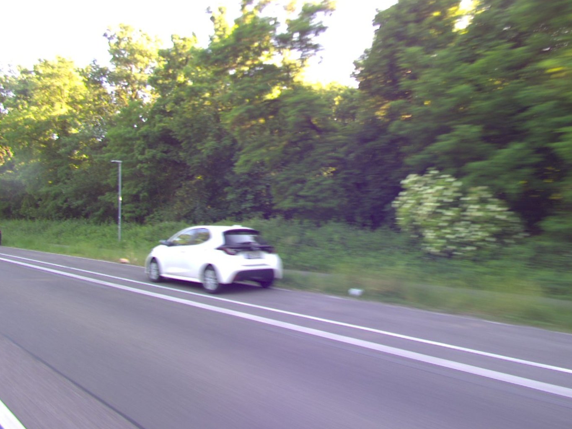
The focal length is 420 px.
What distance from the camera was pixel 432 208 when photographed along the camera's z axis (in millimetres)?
11912

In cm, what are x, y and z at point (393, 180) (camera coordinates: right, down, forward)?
(445, -135, 1704)

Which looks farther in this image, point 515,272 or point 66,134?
point 66,134

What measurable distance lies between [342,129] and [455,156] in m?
8.66

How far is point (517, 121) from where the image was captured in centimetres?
1353

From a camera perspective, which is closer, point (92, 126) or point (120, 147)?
point (120, 147)

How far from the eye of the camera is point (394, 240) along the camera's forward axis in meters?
14.3

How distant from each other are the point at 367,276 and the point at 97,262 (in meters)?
11.8

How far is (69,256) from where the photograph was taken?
65.7 ft

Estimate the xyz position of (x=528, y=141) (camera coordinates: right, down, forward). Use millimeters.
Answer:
(7111, -2086, 11803)

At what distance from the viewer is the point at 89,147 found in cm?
3801

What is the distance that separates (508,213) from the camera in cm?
1112

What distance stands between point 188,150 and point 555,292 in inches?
1049

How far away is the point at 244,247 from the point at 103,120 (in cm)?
4171

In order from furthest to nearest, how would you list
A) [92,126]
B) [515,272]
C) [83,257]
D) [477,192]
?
1. [92,126]
2. [83,257]
3. [477,192]
4. [515,272]

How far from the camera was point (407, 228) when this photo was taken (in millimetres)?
15633

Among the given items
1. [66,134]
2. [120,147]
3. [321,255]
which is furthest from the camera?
[66,134]

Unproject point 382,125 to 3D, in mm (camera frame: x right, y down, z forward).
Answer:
(4502, -4006, 19167)

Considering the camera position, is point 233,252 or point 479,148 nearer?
point 233,252

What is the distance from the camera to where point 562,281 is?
9579 mm

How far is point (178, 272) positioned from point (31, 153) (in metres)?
39.0

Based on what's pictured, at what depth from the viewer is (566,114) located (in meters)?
10.3

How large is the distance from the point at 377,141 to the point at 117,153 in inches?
892
